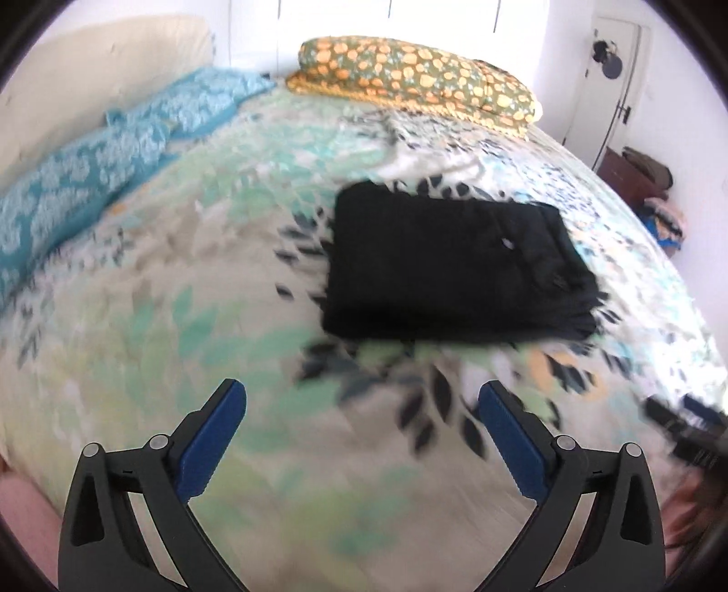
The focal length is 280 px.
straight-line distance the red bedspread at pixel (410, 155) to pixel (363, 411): not in frame
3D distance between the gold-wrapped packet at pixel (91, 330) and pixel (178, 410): not in this picture
